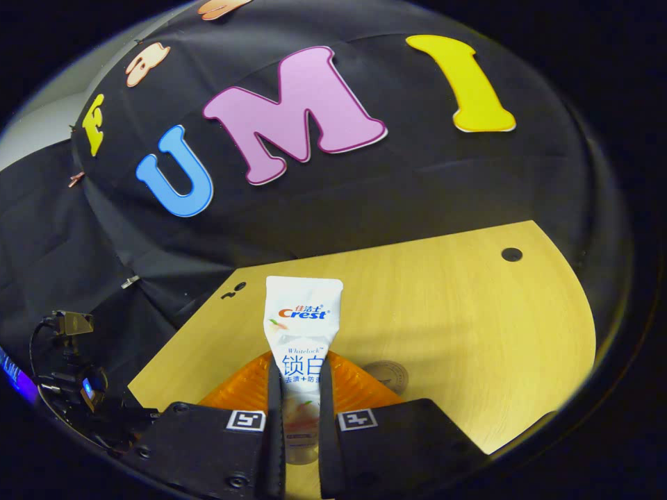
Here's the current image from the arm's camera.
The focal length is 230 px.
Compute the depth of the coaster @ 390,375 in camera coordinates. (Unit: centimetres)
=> 28.1
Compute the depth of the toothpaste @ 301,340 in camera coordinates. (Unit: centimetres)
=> 11.5
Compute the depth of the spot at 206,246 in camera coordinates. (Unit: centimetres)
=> 73.2
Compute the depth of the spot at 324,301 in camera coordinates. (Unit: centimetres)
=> 12.9
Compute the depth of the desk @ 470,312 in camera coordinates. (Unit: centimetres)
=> 32.0
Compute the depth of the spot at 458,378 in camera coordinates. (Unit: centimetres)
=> 22.9
